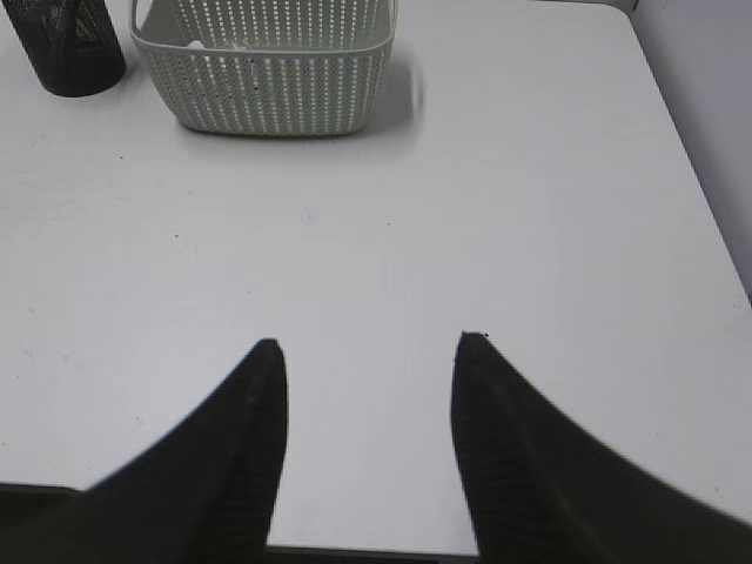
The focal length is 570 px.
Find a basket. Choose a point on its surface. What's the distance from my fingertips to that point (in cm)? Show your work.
Where the fingertips would meet: pixel (372, 381), depth ~ 12.1 cm
Basket: pixel (239, 67), depth ~ 43.1 cm
Forward = object depth - fingertip depth = 43.1 - 12.1 = 31.0 cm
Right of the fingertips ~ -10.2 cm
Down from the fingertips ~ -16.9 cm
Total distance = sqrt(forward**2 + right**2 + down**2) = sqrt(31.0**2 + (-10.2)**2 + (-16.9)**2) = 36.8 cm
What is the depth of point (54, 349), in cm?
37.0
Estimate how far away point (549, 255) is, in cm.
42.7
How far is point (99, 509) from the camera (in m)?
0.06
